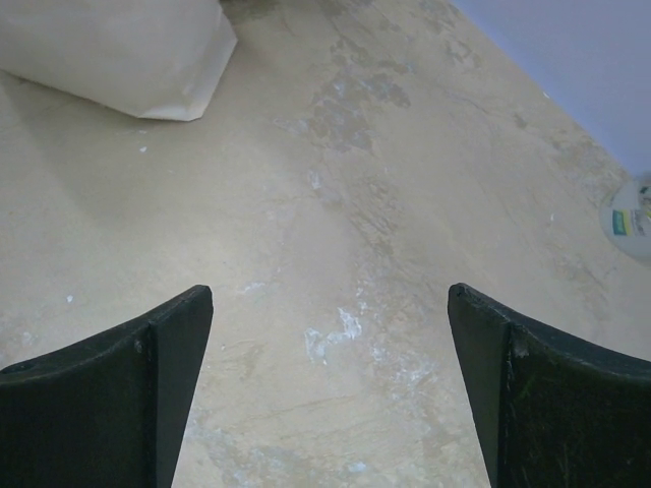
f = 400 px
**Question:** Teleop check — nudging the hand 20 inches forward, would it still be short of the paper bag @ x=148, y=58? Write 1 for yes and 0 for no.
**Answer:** 0

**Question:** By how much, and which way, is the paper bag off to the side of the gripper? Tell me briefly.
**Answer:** Roughly 6.3 inches left for the paper bag.

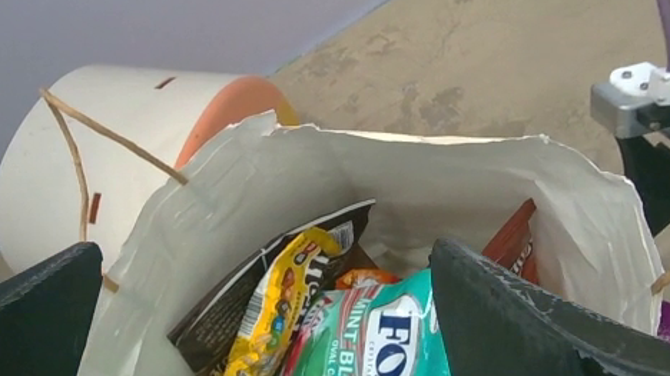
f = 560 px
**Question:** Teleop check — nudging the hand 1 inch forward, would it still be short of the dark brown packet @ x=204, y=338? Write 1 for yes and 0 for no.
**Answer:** 1

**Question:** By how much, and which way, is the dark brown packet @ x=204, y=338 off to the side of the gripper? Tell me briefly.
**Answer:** Roughly 1.9 inches left for the dark brown packet @ x=204, y=338.

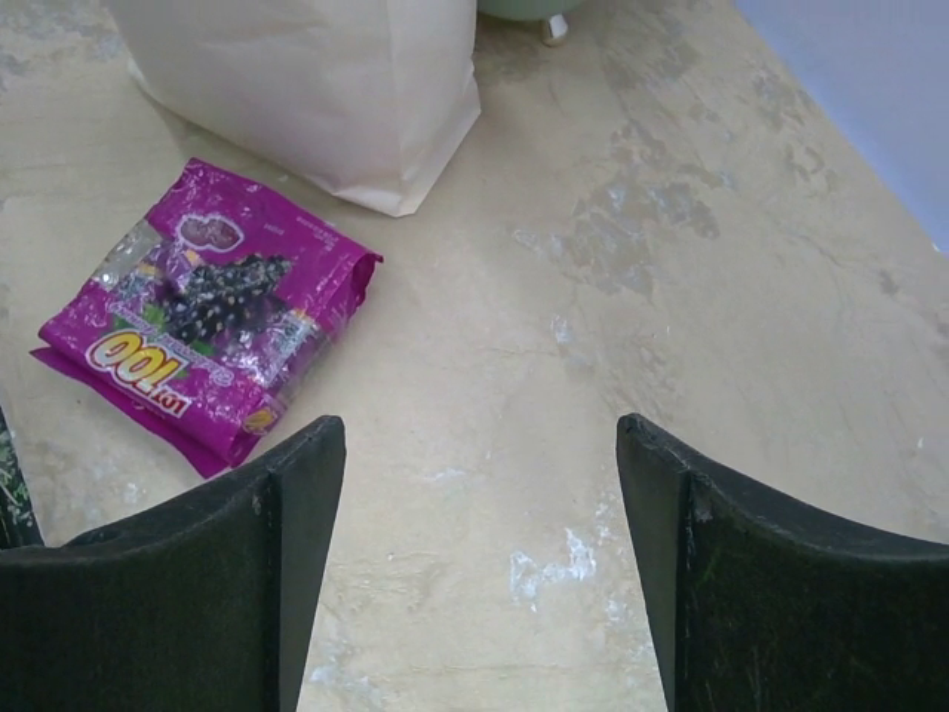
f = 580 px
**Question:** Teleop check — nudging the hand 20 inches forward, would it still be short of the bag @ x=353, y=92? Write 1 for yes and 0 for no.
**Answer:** 0

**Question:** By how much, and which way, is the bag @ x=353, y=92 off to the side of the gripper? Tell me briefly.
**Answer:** Roughly 2.8 inches left for the bag @ x=353, y=92.

